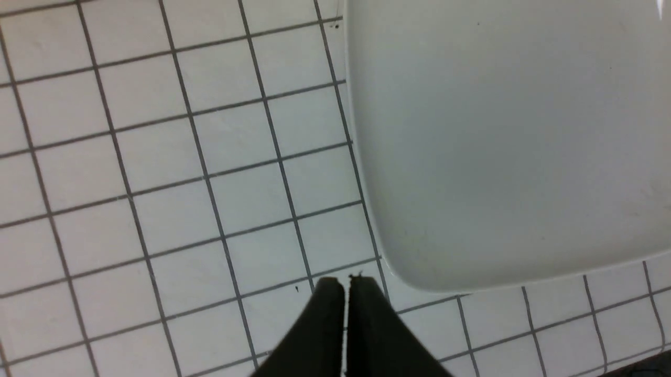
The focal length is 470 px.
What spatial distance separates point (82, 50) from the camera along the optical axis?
0.28 meters

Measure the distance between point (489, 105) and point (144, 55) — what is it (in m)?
0.22

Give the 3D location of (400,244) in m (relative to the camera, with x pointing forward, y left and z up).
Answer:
(0.301, -0.040, -0.032)

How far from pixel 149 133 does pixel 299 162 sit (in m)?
0.09

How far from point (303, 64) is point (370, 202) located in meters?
0.10

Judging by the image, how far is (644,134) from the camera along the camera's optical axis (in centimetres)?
33.0

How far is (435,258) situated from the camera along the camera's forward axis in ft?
1.00

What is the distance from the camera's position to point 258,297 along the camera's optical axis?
30.3cm

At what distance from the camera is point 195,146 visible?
296 mm

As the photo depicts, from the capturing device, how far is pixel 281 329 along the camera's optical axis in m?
0.30

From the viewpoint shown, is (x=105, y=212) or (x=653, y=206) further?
(x=653, y=206)

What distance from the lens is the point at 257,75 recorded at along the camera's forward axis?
0.30m

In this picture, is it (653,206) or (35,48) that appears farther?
(653,206)

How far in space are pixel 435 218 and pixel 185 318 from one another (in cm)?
17.0

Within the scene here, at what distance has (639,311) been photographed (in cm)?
34.2

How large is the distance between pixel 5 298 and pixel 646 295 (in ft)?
1.39

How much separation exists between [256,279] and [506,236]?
0.17 metres

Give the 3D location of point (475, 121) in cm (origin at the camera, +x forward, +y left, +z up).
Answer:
(31.0, -9.0, 4.8)

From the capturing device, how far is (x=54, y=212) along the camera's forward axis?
0.931ft

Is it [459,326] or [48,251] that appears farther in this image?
[459,326]

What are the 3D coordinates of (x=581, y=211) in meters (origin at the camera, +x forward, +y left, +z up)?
(0.322, -0.165, -0.011)
